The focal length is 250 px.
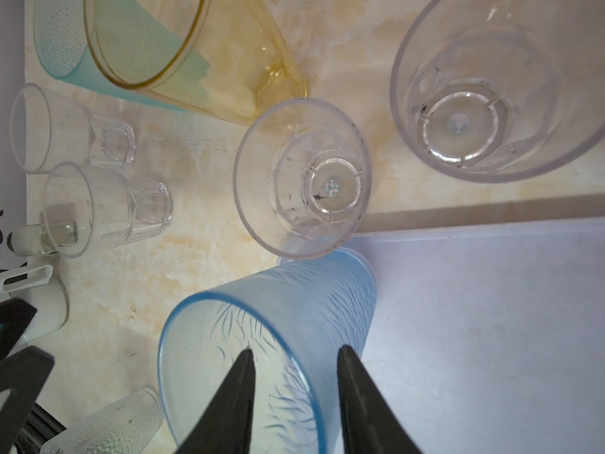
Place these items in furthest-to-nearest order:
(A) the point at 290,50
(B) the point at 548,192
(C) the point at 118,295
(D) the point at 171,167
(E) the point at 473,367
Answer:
(C) the point at 118,295
(D) the point at 171,167
(A) the point at 290,50
(E) the point at 473,367
(B) the point at 548,192

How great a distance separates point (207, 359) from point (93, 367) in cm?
39.9

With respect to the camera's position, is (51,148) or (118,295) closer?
(51,148)

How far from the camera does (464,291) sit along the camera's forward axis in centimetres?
19.1

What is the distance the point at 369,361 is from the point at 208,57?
23.3cm

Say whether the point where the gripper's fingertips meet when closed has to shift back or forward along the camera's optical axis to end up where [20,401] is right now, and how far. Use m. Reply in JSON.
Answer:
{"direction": "forward", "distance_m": 0.022}

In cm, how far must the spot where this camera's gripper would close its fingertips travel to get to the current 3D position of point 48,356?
12.8

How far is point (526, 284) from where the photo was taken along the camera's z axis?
17.7 centimetres

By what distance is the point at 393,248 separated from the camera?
20.7 cm

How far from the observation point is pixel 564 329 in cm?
17.2

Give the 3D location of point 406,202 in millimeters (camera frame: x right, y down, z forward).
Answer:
(81, -18, 203)

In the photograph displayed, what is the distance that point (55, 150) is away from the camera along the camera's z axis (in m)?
0.237

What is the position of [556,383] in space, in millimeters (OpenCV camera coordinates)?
(166, 96, 177)

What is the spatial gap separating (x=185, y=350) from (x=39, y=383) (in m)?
0.076

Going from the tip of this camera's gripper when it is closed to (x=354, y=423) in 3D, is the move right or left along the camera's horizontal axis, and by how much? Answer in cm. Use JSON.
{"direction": "right", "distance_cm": 1.9}

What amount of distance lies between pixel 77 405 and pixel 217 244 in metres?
0.396

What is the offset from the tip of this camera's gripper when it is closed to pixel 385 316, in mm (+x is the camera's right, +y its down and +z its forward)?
(72, 22, 118)

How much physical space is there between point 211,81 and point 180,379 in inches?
5.48

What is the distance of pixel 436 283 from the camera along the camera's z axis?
0.197m

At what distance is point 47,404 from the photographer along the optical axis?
45.0cm

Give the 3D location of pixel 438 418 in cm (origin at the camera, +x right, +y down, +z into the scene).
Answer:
(10.4, 13.8, 20.6)

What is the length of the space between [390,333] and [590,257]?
13.3cm

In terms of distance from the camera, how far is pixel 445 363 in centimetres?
20.0

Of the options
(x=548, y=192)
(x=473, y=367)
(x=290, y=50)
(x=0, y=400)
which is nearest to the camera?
(x=0, y=400)

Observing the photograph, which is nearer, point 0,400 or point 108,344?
point 0,400

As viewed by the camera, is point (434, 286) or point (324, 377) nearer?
point (324, 377)

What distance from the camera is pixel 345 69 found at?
0.211 m
